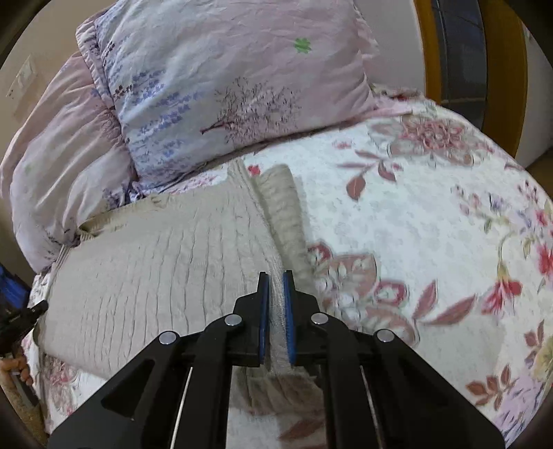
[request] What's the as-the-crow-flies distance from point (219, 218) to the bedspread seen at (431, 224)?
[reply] 18.1 centimeters
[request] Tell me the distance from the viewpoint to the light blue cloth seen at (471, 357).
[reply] not found
